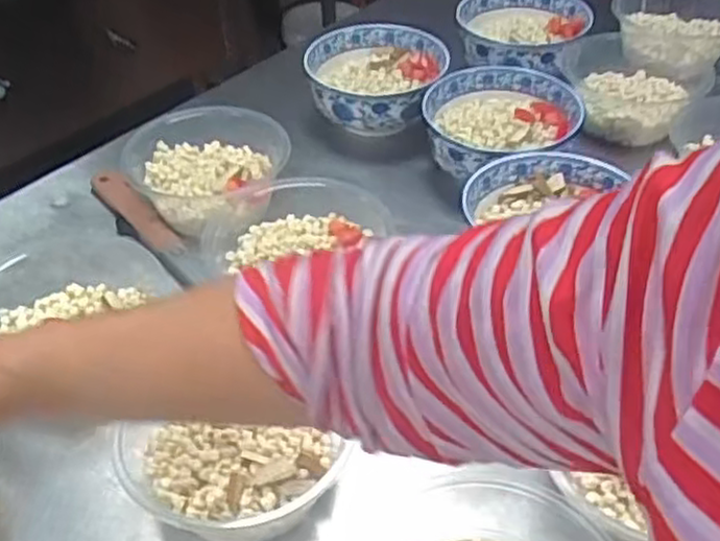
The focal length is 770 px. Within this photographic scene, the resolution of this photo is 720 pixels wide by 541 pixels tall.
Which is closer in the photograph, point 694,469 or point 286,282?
point 694,469

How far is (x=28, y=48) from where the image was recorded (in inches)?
59.51

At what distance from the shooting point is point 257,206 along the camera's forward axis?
2.556 feet

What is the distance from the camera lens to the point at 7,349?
1.205 feet

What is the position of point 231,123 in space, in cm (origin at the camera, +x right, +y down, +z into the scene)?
(-14.6, -16.6, 86.7)

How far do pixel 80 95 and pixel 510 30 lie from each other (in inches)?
38.83

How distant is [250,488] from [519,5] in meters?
0.794

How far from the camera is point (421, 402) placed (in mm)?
330

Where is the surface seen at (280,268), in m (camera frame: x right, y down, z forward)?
(-0.039, -0.001, 0.372)

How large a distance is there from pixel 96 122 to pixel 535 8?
0.965 m

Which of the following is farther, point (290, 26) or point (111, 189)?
point (290, 26)

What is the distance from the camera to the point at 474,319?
293mm

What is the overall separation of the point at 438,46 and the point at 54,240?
0.512 m

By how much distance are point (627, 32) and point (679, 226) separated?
33.40 inches

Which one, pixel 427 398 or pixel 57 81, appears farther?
pixel 57 81

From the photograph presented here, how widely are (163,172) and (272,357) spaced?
508 millimetres

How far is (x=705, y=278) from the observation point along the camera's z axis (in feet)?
0.723

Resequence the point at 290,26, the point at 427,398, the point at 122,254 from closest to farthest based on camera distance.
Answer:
the point at 427,398, the point at 122,254, the point at 290,26

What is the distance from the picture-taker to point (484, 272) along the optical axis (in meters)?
0.295

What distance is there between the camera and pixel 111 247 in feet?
2.543

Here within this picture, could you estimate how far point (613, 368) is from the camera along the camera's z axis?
246mm

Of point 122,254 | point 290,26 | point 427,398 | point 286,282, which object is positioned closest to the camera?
point 427,398

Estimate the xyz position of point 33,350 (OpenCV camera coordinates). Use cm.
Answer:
(-15.5, 3.8, 36.6)
